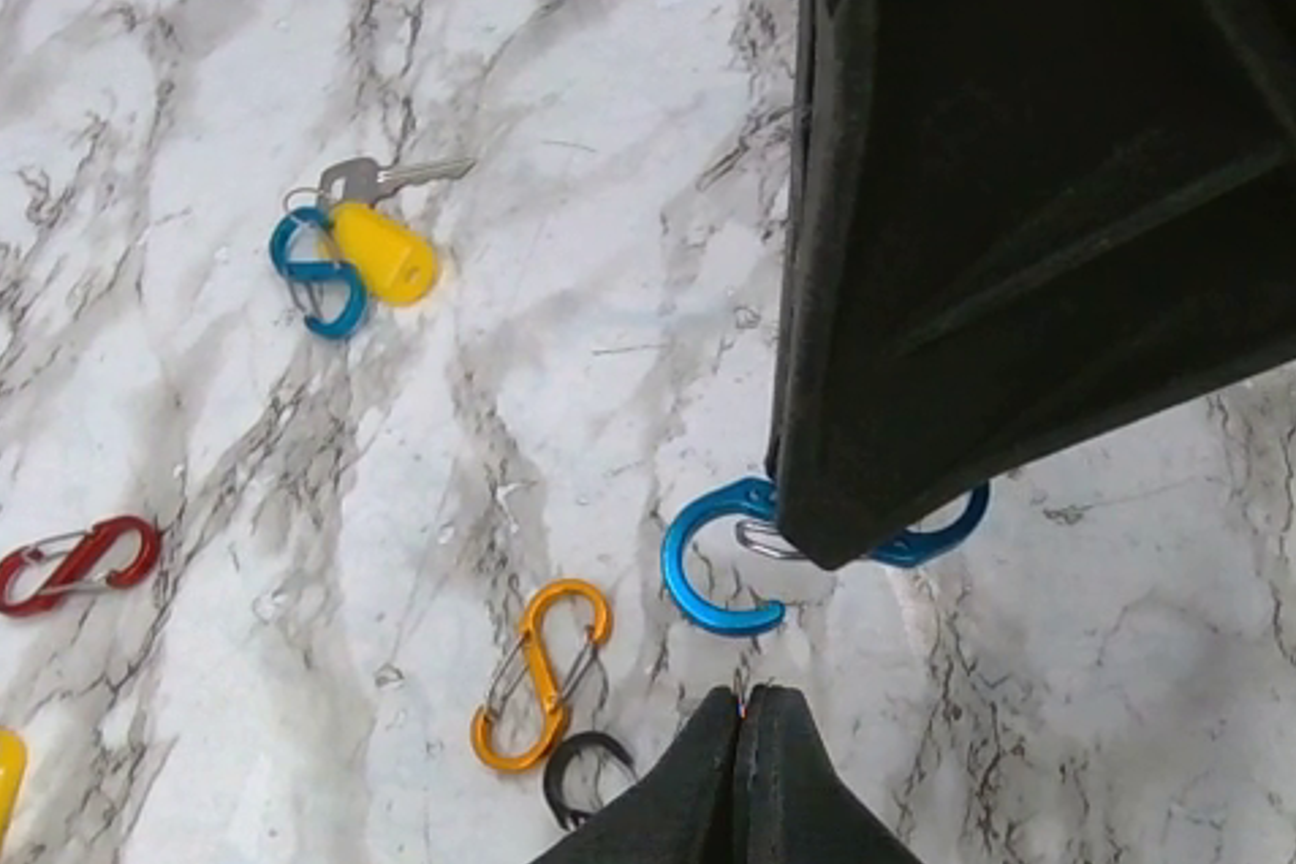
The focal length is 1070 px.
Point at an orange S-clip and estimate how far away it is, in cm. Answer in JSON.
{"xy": [552, 696], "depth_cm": 26.0}
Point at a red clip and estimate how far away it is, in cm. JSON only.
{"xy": [80, 552], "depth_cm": 30.4}
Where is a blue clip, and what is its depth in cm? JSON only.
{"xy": [297, 270], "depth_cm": 32.7}
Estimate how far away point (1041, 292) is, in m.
0.120
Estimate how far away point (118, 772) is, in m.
0.280
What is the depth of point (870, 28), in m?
0.092
